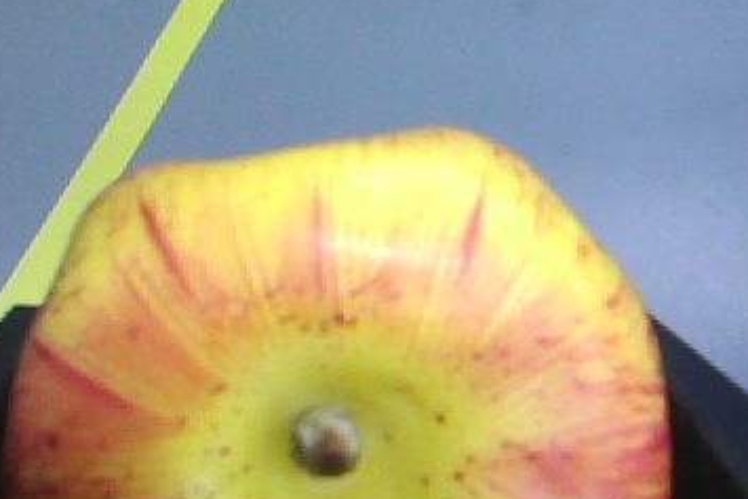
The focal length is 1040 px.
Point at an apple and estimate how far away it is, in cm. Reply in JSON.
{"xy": [336, 415], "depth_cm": 9.0}
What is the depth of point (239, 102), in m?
1.35
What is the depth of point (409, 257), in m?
0.09
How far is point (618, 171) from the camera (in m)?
1.26
